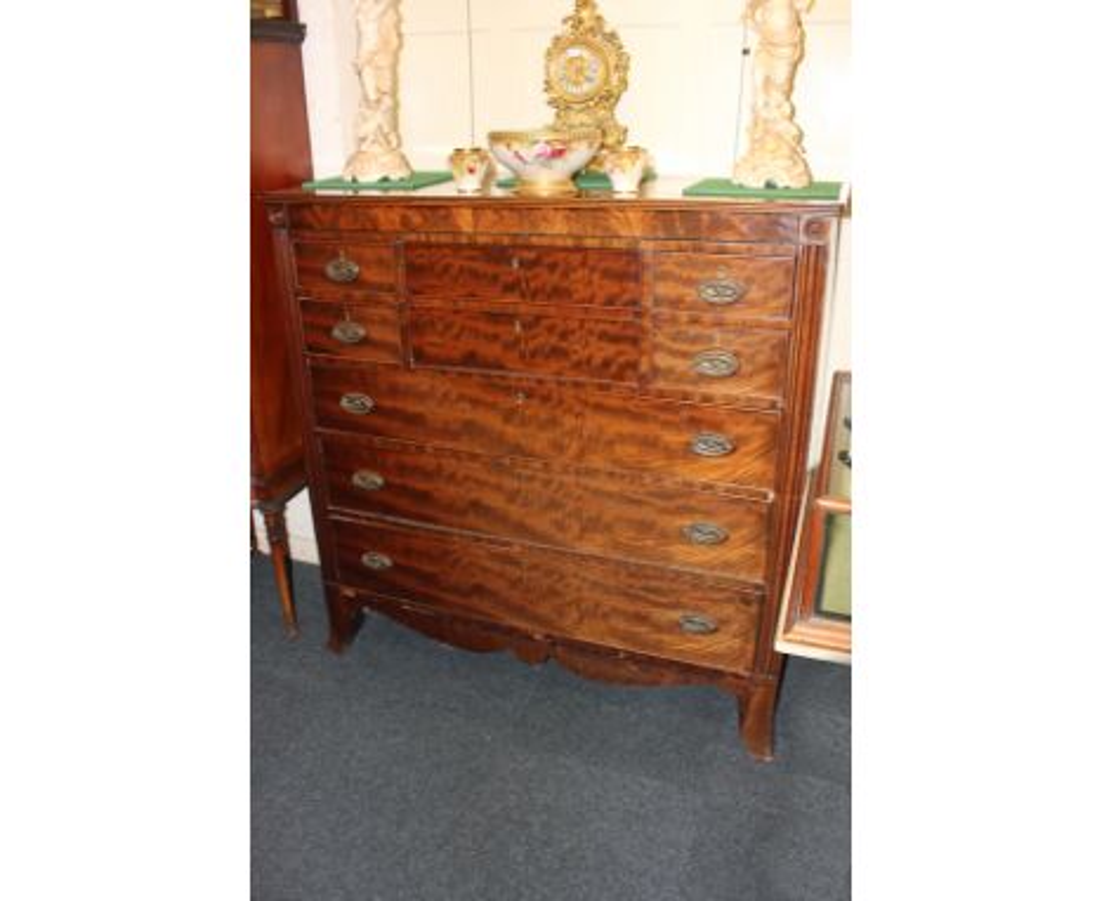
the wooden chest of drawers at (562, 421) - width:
1.1 meters
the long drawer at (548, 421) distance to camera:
2.4 meters
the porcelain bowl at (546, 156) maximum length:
0.2 meters
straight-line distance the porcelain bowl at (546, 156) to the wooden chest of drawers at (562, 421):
0.6 meters
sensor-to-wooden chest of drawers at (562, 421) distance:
2.4 meters
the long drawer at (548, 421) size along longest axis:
1.1 meters
